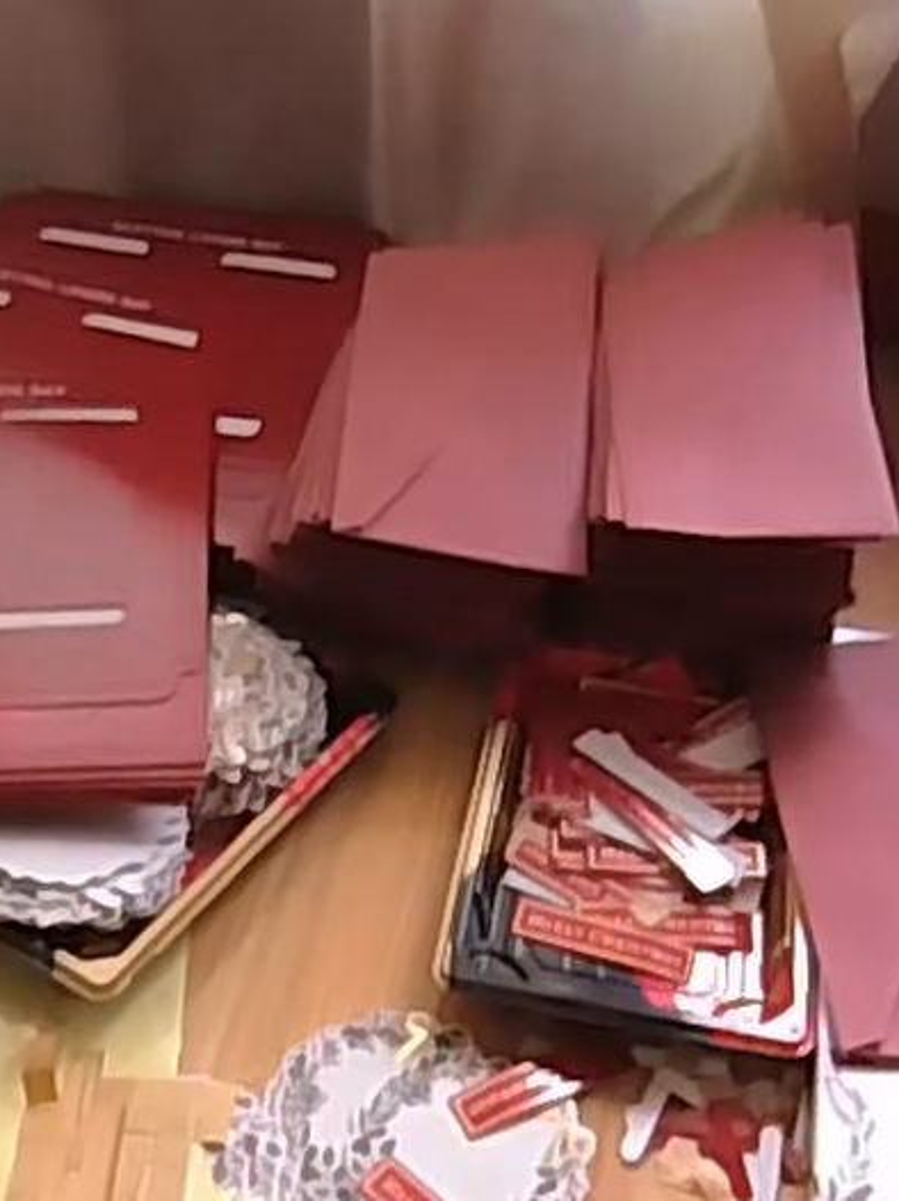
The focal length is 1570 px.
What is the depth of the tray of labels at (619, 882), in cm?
53.3
